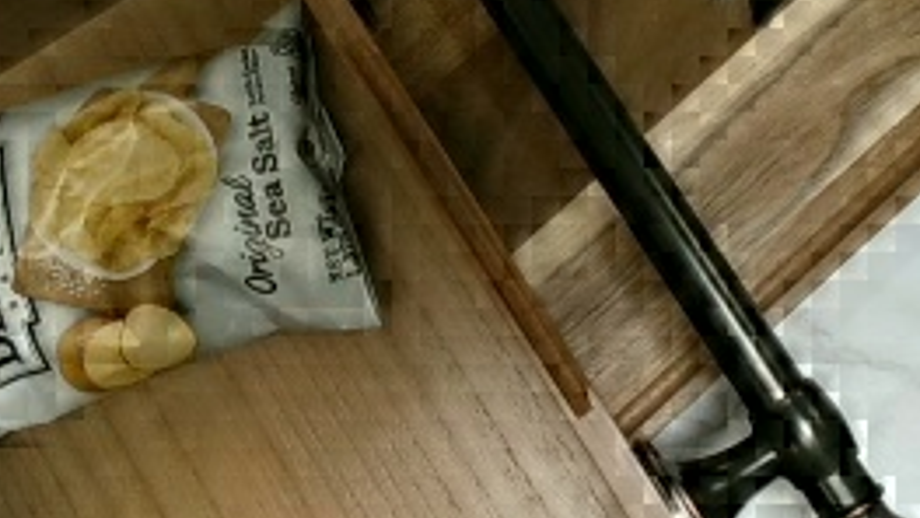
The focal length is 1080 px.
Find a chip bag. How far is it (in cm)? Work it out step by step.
Location: (117, 232)
Endpoints: (56, 100), (145, 380)
Size in the image = sqrt((145 - 56)^2 + (380 - 100)^2) = 294 px
Actual size: about 10.6 cm
Depth = focal length * actual size / size in the image = 1080 * 10.6 / 294 = 38.9 cm
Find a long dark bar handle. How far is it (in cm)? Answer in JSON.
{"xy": [799, 421], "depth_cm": 34.7}
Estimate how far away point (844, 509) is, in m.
0.344
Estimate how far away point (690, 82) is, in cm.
43.6
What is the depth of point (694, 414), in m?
0.421
